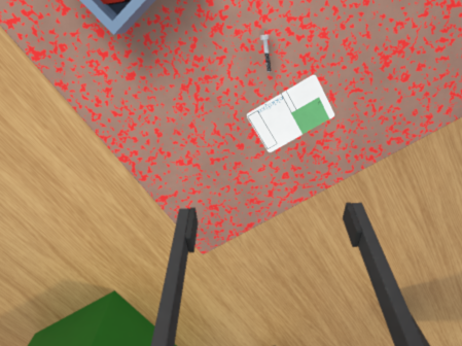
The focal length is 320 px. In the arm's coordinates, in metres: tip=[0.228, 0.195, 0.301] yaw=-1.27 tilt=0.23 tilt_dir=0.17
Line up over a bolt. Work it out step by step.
Bolt: pixel (267, 53)
Going straight down, the gripper lands at: (246, 96)
Offset right in the picture: about 0.021 m
Offset up in the picture: about 0.045 m
Picture right, in the arm's axes = (cos(yaw), sin(yaw)) = (cos(-1.27), sin(-1.27)) = (0.296, -0.955)
Picture up, in the arm's axes = (-sin(yaw), cos(yaw)) = (0.955, 0.296)
Move = offset right * picture right + offset up * picture up = 0.021 * (0.296, -0.955) + 0.045 * (0.955, 0.296) = (0.049, -0.007) m
Goal = tip + move = (0.228, 0.195) + (0.049, -0.007) = (0.277, 0.188) m
Length of the move = sqrt(0.049^2 + (-0.007)^2) = 0.049 m
Lined up before the move (within 0.02 m)? 0.049 >= 0.02, so no
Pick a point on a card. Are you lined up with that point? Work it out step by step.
Card: pixel (291, 113)
Going straight down, the gripper lands at: (246, 96)
Offset right in the picture: about 0.050 m
Offset up in the picture: about -0.021 m
Picture right, in the arm's axes = (cos(yaw), sin(yaw)) = (cos(-1.27), sin(-1.27)) = (0.296, -0.955)
Picture up, in the arm's axes = (-sin(yaw), cos(yaw)) = (0.955, 0.296)
Move = offset right * picture right + offset up * picture up = 0.050 * (0.296, -0.955) + (-0.021) * (0.955, 0.296) = (-0.005, -0.054) m
Goal = tip + move = (0.228, 0.195) + (-0.005, -0.054) = (0.223, 0.141) m
Length of the move = sqrt((-0.005)^2 + (-0.054)^2) = 0.054 m
Lined up (within 0.02 m)? 0.054 >= 0.02, so no
